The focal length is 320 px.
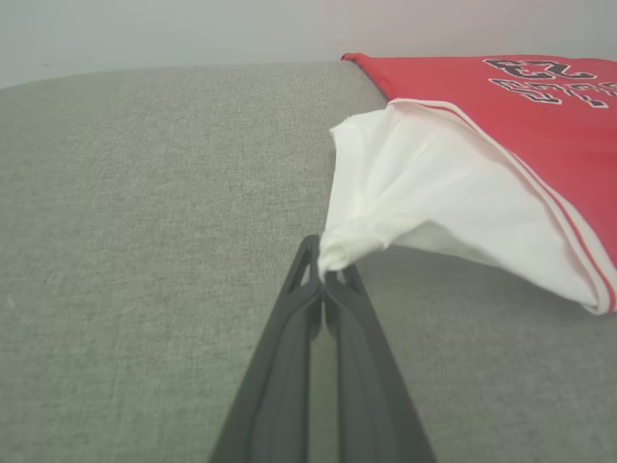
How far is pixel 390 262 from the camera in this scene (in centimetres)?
15.2

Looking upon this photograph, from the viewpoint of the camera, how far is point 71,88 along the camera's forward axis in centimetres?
29.5

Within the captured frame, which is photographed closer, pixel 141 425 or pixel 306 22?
pixel 141 425

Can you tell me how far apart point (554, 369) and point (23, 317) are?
0.755 ft

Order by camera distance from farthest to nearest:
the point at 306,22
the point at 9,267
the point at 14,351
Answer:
the point at 306,22, the point at 9,267, the point at 14,351

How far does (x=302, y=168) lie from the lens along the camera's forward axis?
0.194 metres

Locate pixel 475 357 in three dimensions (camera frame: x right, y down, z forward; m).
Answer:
(0.069, 0.052, 0.124)

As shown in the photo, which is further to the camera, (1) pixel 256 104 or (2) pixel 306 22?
(2) pixel 306 22

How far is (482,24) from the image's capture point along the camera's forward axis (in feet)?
1.509

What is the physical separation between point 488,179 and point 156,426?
0.173 m

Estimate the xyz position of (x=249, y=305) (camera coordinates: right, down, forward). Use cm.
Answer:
(-2.6, 3.3, 14.2)

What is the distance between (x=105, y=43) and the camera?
1.499 feet

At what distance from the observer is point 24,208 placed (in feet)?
0.615

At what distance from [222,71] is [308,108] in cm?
11.8

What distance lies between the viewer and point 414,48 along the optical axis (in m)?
0.484

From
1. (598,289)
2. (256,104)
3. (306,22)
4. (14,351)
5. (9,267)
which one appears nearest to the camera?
(598,289)

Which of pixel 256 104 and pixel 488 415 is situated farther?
pixel 256 104

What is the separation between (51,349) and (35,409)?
0.023 meters

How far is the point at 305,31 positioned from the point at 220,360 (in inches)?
18.96

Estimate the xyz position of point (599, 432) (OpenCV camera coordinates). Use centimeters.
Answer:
(11.1, 7.8, 10.7)

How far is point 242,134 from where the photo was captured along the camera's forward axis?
0.724 ft

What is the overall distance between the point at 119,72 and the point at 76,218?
8.44 inches

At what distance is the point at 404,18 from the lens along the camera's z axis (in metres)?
0.449
